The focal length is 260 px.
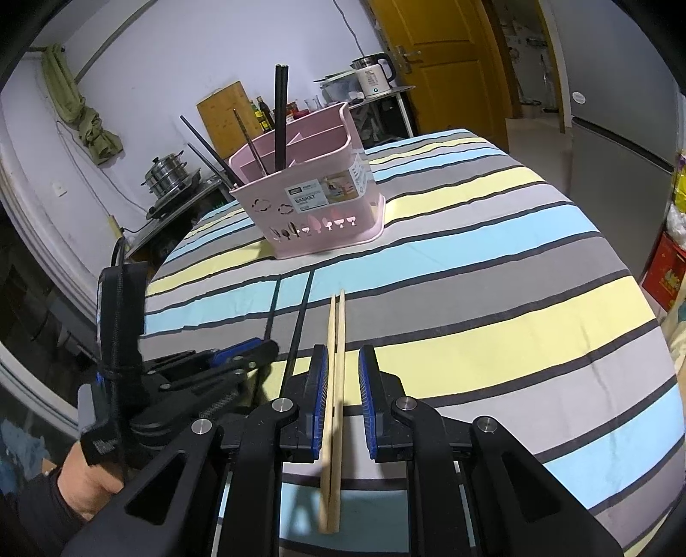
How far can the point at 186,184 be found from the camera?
3.646 feet

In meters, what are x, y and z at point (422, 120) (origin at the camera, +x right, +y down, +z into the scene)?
(0.491, -1.010, 1.305)

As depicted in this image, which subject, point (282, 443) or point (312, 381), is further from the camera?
point (312, 381)

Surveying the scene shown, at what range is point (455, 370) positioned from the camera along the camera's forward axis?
0.155 m

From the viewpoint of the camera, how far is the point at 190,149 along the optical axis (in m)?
1.318

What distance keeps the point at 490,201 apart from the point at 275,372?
276 mm

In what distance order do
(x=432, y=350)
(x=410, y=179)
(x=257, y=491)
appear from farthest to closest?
(x=410, y=179), (x=432, y=350), (x=257, y=491)

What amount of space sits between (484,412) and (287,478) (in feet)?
0.443

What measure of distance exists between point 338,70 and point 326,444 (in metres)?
1.874

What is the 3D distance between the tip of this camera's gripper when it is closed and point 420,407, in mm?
59

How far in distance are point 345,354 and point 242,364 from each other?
7.8 centimetres

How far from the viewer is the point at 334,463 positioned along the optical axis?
0.141m

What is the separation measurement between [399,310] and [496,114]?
81.90 inches

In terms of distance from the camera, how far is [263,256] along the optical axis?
1.150 ft

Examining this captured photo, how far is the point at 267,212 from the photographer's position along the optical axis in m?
0.284

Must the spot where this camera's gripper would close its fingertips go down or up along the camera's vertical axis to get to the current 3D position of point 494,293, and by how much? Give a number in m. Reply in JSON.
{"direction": "up", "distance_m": 0.032}

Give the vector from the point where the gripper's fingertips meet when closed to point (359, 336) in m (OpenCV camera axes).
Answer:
(0.013, 0.001, 0.074)

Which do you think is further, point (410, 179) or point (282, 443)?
point (410, 179)

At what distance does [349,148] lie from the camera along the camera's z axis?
223 millimetres

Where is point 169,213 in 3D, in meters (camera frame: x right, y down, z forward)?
(-0.903, -0.390, 1.139)

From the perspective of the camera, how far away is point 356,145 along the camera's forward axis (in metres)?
0.247

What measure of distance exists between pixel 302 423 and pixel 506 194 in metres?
0.298

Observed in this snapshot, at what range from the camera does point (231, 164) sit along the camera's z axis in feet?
0.901

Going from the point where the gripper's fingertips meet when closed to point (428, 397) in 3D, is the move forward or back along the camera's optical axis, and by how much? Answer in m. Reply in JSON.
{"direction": "forward", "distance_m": 0.021}

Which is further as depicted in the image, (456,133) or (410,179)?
(456,133)

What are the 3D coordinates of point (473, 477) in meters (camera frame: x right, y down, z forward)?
(0.037, 0.053, 0.053)

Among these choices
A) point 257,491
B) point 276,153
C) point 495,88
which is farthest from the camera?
point 495,88
